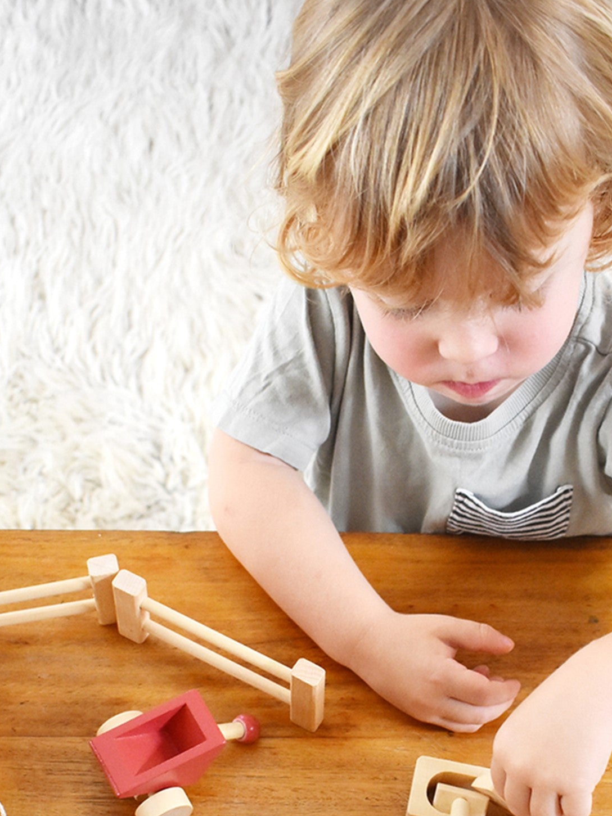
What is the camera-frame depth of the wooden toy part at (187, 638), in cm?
65.3
